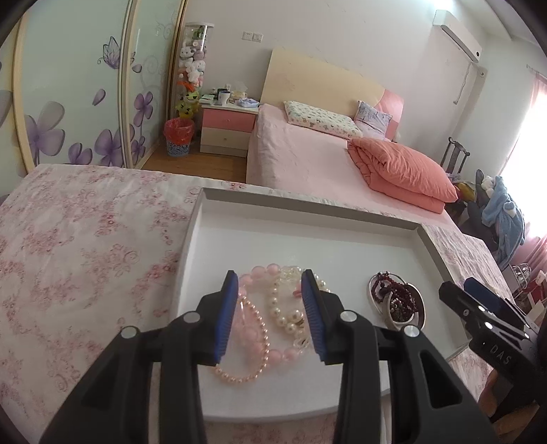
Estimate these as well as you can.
The z-distance from the camera to the spot at pixel (113,141) is 39 in.
Between the spot at pixel (318,102) and the spot at pixel (110,324), the one lying at greater depth is the spot at pixel (318,102).
Looking at the spot at pixel (349,163) and the spot at pixel (141,300), the one further back is the spot at pixel (349,163).
Relative to the camera, the spot at pixel (115,249) sits at a depth of 7 in.
The camera is separated from the spot at pixel (286,79) by 65 in.
In the real scene, the spot at pixel (286,79) and the spot at pixel (141,300) are separated by 80 in, point to point.
